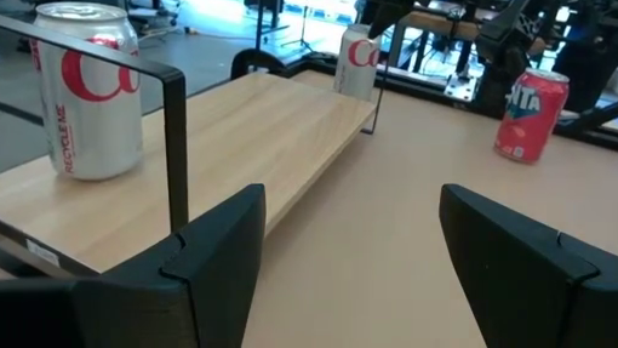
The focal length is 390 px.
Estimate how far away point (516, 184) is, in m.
0.496
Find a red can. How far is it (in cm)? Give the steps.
Position in the image: (541, 87)
Edge pixels: (517, 159), (546, 71)
Apparent size = sqrt((546 - 517)^2 + (159 - 71)^2) = 93 px
True size: about 12.4 cm
Depth = focal length * true size / apparent size = 390 * 12.4 / 93 = 52.0 cm
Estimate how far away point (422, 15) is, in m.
1.837
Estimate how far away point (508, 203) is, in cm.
45.3
